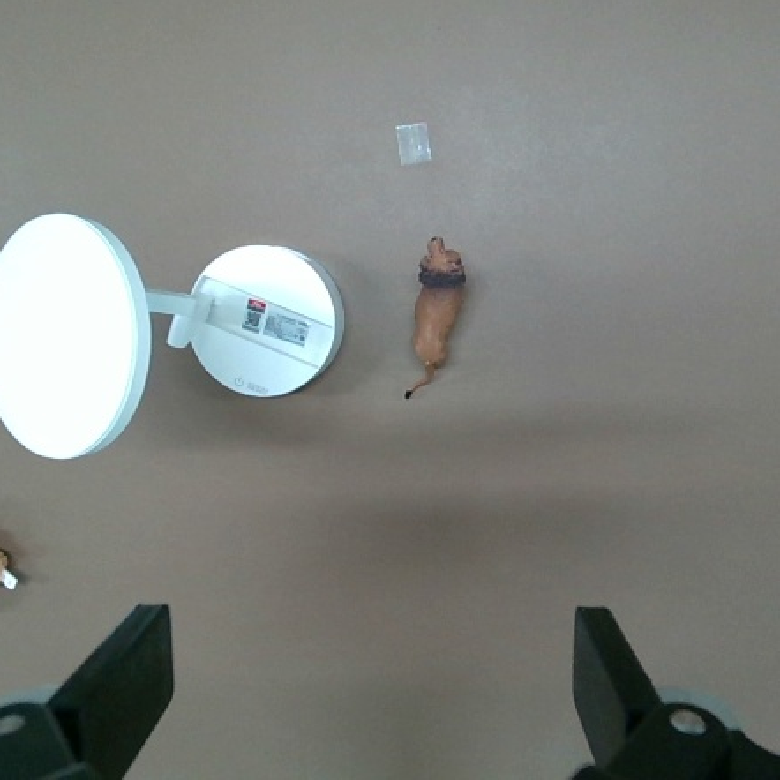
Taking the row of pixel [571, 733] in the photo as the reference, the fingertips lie above it.
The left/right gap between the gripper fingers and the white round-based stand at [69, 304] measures 15.3 centimetres to the left.
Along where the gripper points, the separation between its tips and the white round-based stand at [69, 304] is 16.0 centimetres.
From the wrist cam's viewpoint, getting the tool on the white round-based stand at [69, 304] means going up.
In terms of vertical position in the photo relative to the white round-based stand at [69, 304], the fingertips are further down.
